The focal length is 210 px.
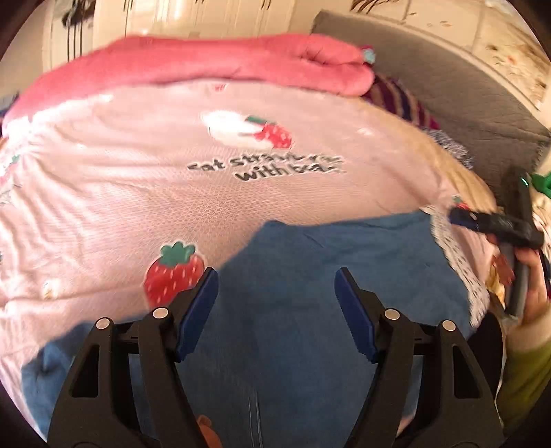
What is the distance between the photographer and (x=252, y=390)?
107mm

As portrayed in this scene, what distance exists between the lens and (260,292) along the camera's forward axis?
0.152 m

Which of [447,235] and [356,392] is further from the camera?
[447,235]

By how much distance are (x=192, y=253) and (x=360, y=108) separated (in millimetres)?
729

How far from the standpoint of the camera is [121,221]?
0.592 feet

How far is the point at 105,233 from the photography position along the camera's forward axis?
0.167 metres

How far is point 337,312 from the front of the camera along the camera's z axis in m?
0.156

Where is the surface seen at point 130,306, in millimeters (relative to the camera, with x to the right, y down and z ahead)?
(-120, 71, 135)

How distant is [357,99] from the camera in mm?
790

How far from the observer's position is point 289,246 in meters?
0.181

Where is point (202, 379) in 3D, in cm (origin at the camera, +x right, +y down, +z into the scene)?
(-4.6, 10.2, 10.2)

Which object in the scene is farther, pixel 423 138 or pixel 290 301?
pixel 423 138

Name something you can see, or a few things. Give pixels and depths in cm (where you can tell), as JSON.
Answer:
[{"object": "grey padded headboard", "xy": [447, 90]}, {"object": "pink strawberry bedspread", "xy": [172, 172], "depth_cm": 23.6}, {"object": "rolled pink quilt", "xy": [206, 65], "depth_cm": 44.5}]

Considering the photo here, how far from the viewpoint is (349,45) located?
764 millimetres

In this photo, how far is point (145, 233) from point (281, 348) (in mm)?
161

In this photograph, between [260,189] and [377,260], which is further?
[260,189]

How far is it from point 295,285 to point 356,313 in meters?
0.086

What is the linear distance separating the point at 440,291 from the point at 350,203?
0.168 metres
